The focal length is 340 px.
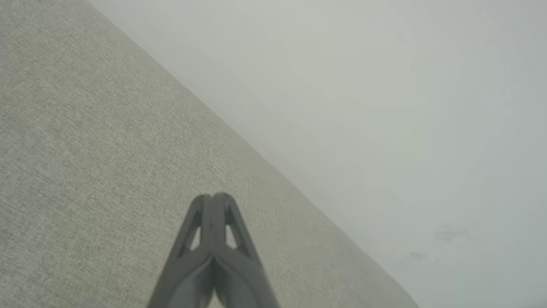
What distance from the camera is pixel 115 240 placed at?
19.5 cm

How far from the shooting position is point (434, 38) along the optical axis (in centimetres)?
62.5

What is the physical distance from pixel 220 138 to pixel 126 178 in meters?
0.180

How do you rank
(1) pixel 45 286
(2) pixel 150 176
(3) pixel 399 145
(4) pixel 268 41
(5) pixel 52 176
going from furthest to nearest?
(3) pixel 399 145
(4) pixel 268 41
(2) pixel 150 176
(5) pixel 52 176
(1) pixel 45 286

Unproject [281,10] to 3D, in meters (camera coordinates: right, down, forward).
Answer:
(0.011, -0.231, 0.576)

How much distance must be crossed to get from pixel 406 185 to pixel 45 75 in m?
0.738

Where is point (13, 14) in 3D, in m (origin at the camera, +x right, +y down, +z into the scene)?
(-0.203, -0.111, 0.249)

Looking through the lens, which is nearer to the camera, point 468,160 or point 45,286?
point 45,286

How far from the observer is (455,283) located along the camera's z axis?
39.95 inches

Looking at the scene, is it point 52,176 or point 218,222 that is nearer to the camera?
point 218,222

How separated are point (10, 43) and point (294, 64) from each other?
1.518 ft

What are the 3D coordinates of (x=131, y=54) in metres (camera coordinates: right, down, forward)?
(-0.157, -0.110, 0.370)

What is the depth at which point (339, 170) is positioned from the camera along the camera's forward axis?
0.759m

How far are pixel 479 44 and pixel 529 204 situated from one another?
17.92 inches

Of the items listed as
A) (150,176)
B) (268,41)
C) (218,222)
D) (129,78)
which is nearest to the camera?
(218,222)

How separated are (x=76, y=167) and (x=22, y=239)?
0.062 metres

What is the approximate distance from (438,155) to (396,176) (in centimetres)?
8.9

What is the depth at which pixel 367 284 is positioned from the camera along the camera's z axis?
1.620ft

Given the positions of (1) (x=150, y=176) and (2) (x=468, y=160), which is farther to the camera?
(2) (x=468, y=160)

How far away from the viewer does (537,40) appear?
2.111 ft

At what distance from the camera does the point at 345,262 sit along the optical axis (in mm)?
474

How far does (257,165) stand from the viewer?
44.9 centimetres

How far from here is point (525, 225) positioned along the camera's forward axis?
900 mm
